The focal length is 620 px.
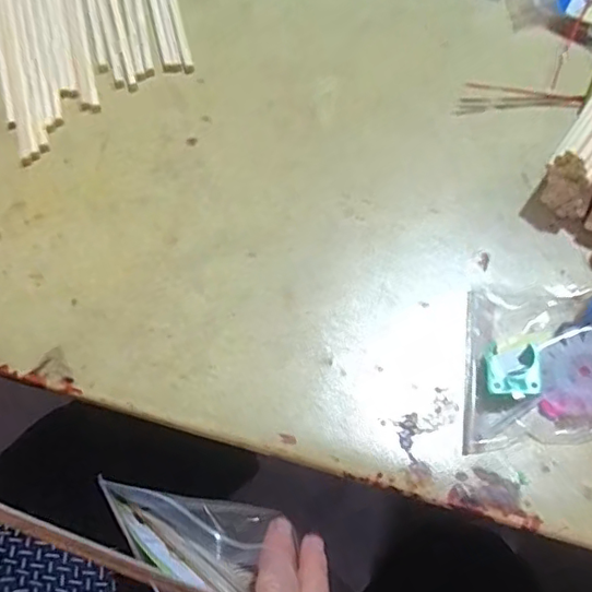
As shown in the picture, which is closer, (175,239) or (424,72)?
(175,239)

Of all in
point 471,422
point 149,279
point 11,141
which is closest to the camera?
point 471,422

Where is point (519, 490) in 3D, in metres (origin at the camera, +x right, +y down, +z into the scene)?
(0.102, 0.090, 0.271)

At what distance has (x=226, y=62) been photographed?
38.3cm

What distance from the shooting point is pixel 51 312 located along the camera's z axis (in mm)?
319

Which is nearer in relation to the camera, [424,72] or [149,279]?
[149,279]

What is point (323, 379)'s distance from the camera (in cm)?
29.5

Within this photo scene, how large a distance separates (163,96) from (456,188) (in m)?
0.168

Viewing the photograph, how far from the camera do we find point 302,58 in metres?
0.377

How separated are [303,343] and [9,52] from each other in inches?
9.38

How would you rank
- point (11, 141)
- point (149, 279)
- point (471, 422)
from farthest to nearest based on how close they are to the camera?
point (11, 141) > point (149, 279) > point (471, 422)

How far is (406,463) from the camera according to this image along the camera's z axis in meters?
0.276

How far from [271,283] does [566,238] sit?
0.150 m

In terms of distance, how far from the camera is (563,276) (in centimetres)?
31.4

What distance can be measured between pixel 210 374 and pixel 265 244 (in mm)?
75

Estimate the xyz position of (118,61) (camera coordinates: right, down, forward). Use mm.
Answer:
(-98, -125, 380)

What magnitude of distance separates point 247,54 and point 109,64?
0.251 ft

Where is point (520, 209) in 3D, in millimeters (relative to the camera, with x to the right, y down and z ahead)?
(115, -41, 330)

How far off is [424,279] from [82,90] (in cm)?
21.4

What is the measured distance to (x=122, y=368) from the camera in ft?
0.996

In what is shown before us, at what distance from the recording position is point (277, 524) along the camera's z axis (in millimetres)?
322

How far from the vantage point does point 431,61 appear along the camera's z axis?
1.226ft

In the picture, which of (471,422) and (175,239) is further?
(175,239)
